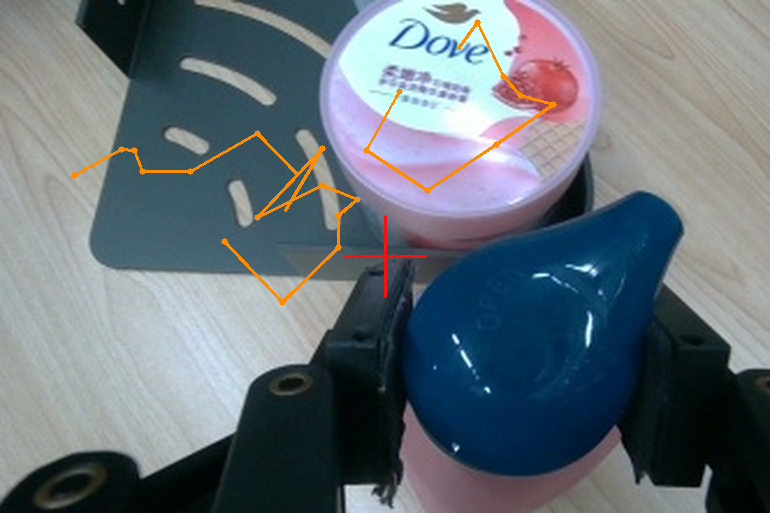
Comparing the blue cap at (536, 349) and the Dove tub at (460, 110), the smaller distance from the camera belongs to the blue cap.
